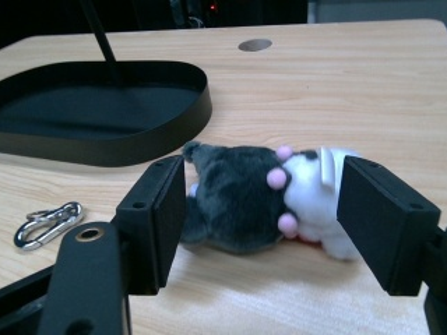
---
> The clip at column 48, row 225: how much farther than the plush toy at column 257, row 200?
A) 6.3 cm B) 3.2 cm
A) 6.3 cm
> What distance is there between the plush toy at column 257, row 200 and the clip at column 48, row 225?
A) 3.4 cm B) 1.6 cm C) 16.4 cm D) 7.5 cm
C) 16.4 cm
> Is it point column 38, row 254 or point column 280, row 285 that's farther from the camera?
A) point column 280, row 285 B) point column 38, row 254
B) point column 38, row 254
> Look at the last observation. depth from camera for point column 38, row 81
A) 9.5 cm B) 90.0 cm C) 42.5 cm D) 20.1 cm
C) 42.5 cm
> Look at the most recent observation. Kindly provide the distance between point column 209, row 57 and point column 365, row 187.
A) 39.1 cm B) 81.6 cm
A) 39.1 cm
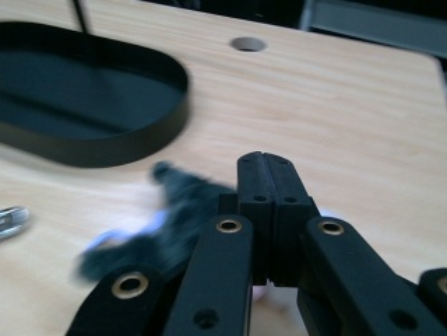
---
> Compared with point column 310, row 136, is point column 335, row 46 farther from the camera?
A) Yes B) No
A) Yes
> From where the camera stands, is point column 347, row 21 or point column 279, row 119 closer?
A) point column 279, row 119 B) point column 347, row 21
A) point column 279, row 119
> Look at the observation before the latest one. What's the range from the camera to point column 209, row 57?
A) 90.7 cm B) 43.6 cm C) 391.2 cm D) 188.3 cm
B) 43.6 cm
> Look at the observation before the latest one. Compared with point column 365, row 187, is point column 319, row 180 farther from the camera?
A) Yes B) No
A) Yes
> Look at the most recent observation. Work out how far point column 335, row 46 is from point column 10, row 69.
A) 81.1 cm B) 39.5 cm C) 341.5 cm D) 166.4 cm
B) 39.5 cm
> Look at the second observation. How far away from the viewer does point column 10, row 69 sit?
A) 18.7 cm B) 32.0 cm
B) 32.0 cm
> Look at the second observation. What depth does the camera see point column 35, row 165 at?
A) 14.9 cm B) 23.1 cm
B) 23.1 cm
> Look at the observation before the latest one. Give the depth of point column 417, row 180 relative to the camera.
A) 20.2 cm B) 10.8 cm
A) 20.2 cm
